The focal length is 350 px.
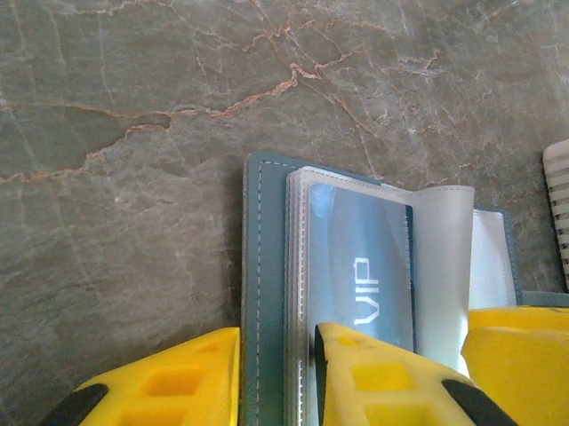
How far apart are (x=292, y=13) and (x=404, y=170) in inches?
3.13

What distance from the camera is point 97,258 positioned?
0.082 meters

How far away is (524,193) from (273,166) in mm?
192

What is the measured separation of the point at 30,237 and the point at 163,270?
30mm

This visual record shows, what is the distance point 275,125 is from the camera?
118 millimetres

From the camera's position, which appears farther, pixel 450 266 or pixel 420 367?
pixel 450 266

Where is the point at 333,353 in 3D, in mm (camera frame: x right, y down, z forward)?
(11, 29, 73)

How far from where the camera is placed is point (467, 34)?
215 mm

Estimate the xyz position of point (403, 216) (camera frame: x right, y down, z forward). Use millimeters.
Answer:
(45, 1, 129)

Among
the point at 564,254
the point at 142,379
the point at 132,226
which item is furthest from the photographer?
the point at 564,254

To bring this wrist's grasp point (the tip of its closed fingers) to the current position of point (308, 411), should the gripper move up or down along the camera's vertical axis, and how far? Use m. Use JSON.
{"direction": "down", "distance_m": 0.018}

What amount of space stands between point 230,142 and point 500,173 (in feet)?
0.573

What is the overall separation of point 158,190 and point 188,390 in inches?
1.96

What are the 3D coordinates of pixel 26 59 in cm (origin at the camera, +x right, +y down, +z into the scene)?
(-6.0, -3.6, 8.1)

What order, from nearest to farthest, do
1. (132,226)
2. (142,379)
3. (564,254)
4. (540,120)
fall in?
(142,379) < (132,226) < (564,254) < (540,120)

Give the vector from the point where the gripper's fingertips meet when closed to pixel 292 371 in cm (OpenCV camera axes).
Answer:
(0.2, 0.7, -0.1)

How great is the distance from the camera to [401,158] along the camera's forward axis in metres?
0.154

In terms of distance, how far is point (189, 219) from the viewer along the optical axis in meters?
0.096

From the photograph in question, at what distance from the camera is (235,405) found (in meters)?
0.072

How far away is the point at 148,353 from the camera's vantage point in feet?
0.277

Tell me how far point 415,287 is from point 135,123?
108 millimetres

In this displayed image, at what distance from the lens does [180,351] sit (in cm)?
7.6

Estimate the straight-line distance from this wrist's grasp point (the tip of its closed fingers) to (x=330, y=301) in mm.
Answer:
18

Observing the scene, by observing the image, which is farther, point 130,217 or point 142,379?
point 130,217

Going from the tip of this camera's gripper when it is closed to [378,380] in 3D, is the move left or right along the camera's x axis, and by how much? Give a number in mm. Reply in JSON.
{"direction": "right", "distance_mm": 19}

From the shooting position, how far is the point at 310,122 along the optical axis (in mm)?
128

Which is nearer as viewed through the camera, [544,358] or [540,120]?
[544,358]
